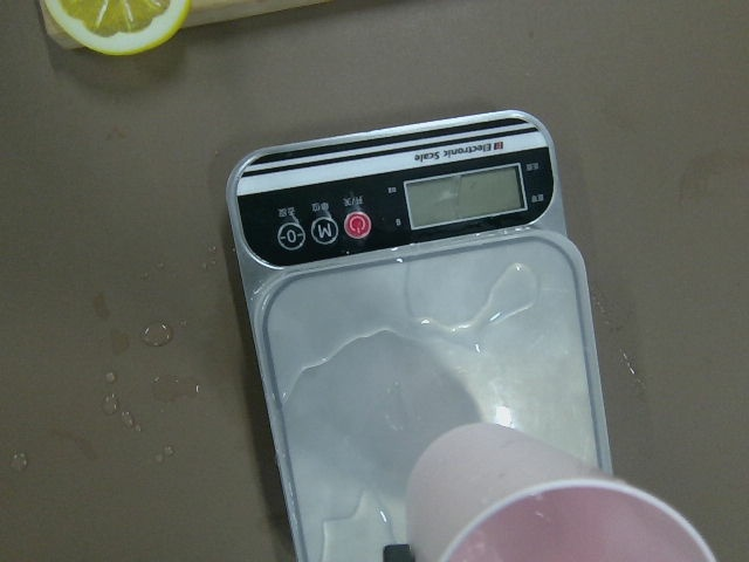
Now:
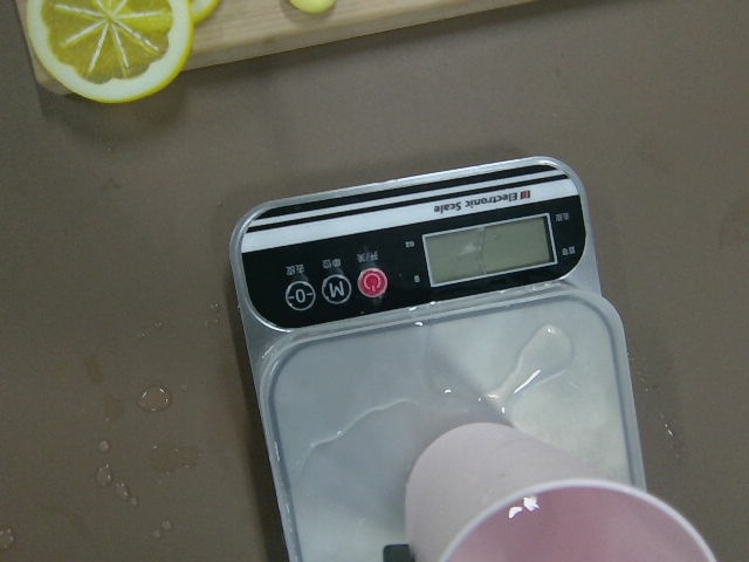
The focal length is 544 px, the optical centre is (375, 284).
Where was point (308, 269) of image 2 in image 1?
[298, 212]
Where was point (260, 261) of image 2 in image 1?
[254, 204]
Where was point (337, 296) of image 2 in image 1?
[325, 237]
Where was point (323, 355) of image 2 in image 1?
[312, 287]
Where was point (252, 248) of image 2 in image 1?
[247, 192]
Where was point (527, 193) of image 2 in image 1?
[500, 144]
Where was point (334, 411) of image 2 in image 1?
[322, 338]
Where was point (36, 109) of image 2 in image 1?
[45, 62]
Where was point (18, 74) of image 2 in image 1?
[28, 29]
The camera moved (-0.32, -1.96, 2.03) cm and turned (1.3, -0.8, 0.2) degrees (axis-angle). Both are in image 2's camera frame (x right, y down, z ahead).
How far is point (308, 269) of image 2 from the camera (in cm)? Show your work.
In image 1: (298, 212)
Lens distortion: small
With the camera's turn undone = (298, 212) rotated by (-1.3, 0.8, -0.2) degrees = (306, 225)
Shift in y = 225 - 269 = -44 px
Pixels from centre = 225 - 284 = -59 px
Depth = (focal length * move down - pixels from centre * move ahead) / shift = (544 * (-1.96) - (-59) * 2.03) / (-44) = (-1066.24 - (-119.77)) / (-44) = -946.47 / (-44) = 21.5 cm
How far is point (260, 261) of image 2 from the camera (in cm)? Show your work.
In image 1: (254, 204)
Lens distortion: small
With the camera's turn undone = (254, 204) rotated by (-1.3, 0.8, -0.2) degrees = (262, 217)
Shift in y = 217 - 261 = -44 px
Pixels from centre = 217 - 284 = -67 px
Depth = (focal length * move down - pixels from centre * move ahead) / shift = (544 * (-1.96) - (-67) * 2.03) / (-44) = (-1066.24 - (-136.01)) / (-44) = -930.23 / (-44) = 21.1 cm
